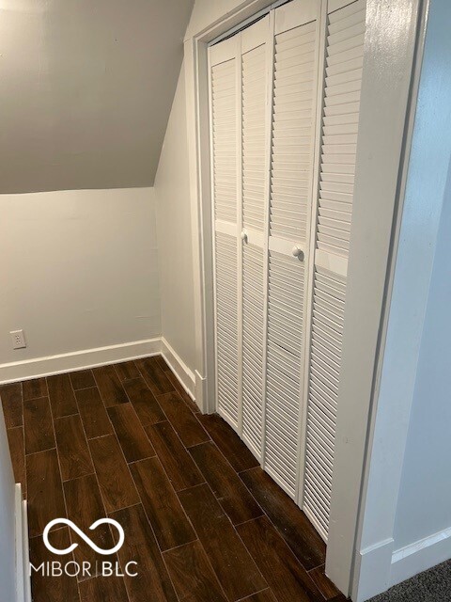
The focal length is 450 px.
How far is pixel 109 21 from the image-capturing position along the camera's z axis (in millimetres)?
1765

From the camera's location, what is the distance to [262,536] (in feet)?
5.37

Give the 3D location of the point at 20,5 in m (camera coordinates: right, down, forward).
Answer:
(-0.74, -1.07, 1.63)

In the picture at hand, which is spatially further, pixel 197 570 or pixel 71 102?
pixel 71 102

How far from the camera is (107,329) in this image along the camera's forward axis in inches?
115

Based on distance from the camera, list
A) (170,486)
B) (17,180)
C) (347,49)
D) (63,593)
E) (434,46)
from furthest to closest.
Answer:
(17,180)
(170,486)
(63,593)
(347,49)
(434,46)

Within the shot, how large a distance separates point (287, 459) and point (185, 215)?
4.09 ft

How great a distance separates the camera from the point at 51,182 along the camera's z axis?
250 centimetres

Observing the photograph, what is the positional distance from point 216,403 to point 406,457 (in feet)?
4.01

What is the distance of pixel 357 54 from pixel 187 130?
3.48ft

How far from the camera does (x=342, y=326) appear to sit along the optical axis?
1312 millimetres

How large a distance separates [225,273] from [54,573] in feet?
4.29

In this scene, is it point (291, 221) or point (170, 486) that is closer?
point (291, 221)

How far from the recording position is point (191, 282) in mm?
2354

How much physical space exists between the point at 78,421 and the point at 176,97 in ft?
5.54

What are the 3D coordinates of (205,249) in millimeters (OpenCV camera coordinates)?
(-95, -241, 2127)

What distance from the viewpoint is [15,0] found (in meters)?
1.61

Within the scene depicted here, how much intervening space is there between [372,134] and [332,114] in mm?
273

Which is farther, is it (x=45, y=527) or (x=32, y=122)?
(x=32, y=122)

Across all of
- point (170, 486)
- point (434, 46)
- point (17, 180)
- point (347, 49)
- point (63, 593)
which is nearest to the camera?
point (434, 46)

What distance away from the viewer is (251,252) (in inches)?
71.6

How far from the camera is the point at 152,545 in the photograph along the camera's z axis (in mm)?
1613

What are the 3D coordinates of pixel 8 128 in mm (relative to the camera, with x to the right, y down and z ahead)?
(-1006, -801, 2102)
